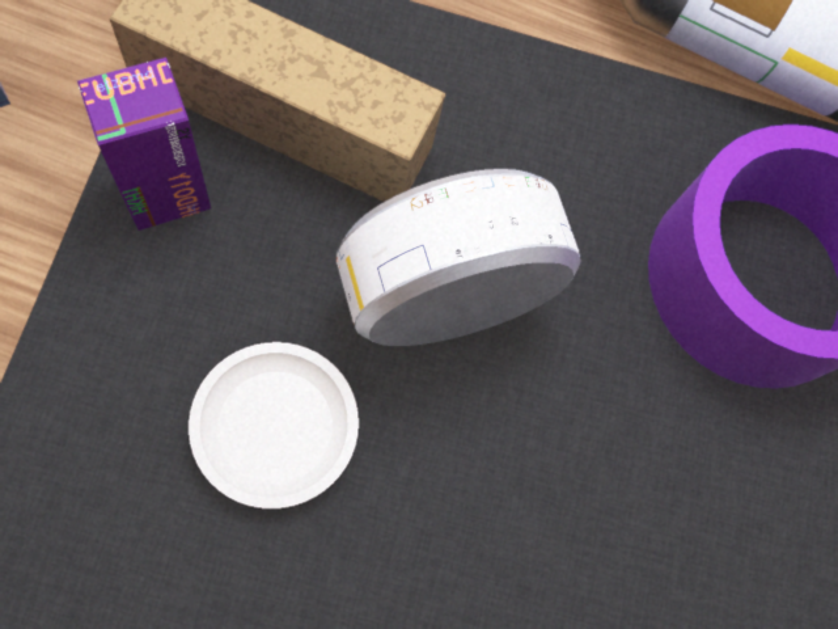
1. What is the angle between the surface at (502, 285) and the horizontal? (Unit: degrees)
about 90 deg
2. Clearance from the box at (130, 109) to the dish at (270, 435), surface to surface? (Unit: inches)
about 2.5 in
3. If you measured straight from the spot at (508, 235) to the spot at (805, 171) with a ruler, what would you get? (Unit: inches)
about 6.2 in
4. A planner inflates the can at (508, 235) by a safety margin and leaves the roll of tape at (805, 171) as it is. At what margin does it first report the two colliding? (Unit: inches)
about 1.8 in
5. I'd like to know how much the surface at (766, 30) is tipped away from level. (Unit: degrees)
about 62 deg
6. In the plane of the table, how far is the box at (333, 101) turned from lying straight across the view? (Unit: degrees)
about 25 deg
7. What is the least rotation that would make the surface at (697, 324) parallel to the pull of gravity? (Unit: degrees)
about 0 deg
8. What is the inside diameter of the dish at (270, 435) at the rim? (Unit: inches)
about 2.2 in
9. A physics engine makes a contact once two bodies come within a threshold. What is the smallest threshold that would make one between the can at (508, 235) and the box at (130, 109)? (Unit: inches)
about 2.4 in
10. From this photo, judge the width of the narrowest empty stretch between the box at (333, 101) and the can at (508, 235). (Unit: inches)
about 1.0 in
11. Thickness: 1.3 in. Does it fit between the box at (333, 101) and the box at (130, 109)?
no
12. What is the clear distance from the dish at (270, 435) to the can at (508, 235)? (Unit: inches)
about 0.7 in
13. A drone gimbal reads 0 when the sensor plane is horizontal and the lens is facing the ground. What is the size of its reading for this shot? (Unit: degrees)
about 19 deg
